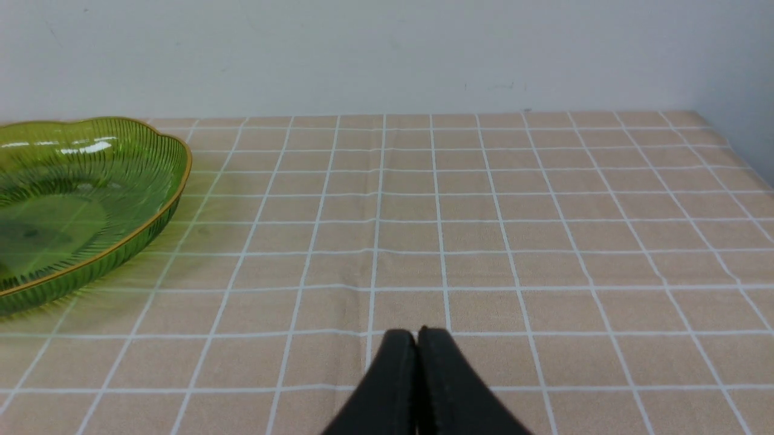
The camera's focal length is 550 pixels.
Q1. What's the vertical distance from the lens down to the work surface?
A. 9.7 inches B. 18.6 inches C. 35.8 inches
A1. A. 9.7 inches

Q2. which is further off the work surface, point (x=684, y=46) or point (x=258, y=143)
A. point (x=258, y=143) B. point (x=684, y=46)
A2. B. point (x=684, y=46)

